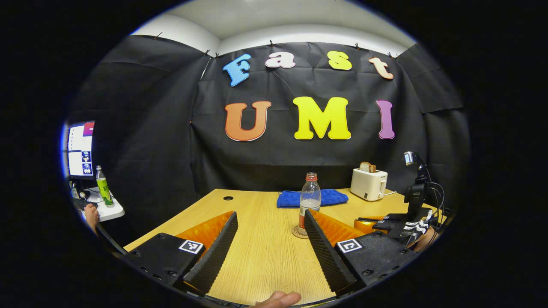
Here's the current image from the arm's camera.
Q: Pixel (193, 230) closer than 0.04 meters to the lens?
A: no
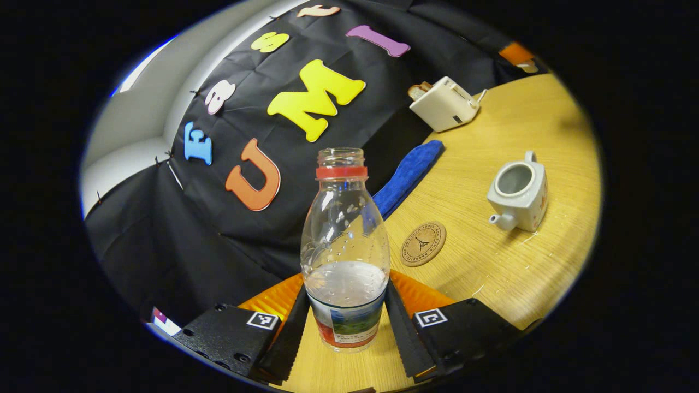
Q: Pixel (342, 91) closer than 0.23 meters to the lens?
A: no
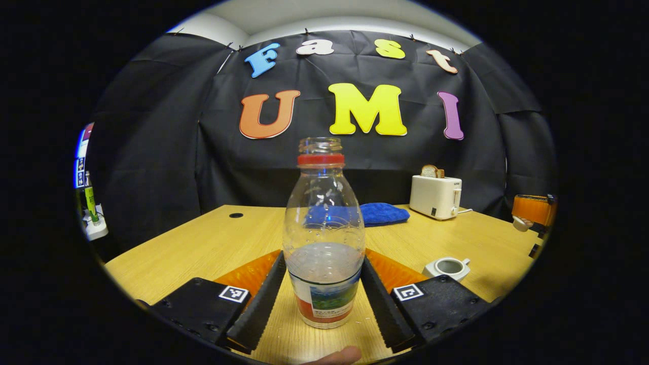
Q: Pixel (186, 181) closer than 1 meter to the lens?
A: yes
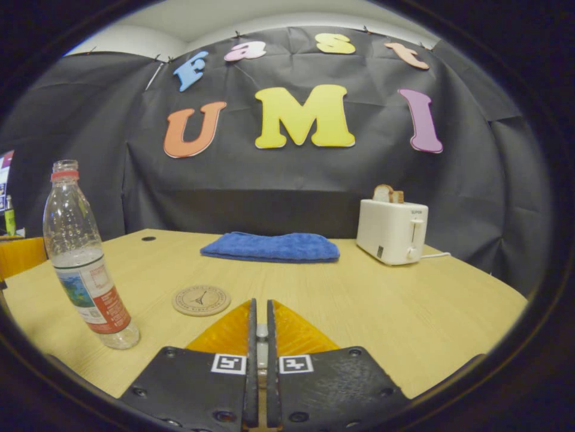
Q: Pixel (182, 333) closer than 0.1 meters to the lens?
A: no
